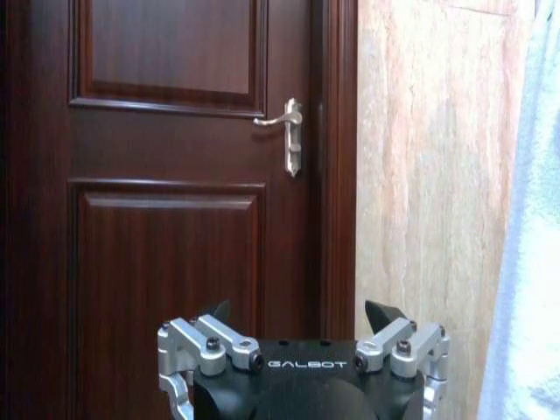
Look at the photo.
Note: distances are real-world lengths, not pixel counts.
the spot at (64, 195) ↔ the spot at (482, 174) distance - 99 centimeters
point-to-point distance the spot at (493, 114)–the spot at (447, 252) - 29 centimeters
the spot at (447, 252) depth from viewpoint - 70 centimeters
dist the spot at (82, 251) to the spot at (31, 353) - 19 centimeters
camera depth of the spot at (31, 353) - 62 centimeters
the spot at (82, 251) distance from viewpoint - 64 centimeters
